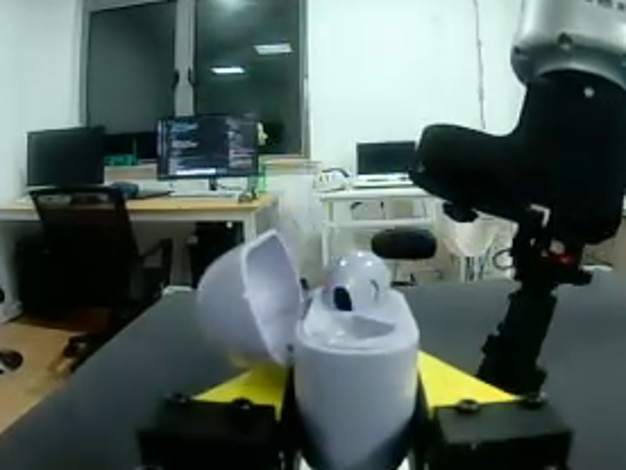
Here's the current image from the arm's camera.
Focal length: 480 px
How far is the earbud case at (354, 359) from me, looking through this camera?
roughly 0.09m
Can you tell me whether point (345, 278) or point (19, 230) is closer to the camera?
point (345, 278)
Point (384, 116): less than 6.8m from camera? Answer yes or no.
yes
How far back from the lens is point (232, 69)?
roughly 2.92m
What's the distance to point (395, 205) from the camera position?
roughly 2.41m
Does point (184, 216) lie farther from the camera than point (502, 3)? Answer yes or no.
no
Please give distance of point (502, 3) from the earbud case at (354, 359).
roughly 3.08m
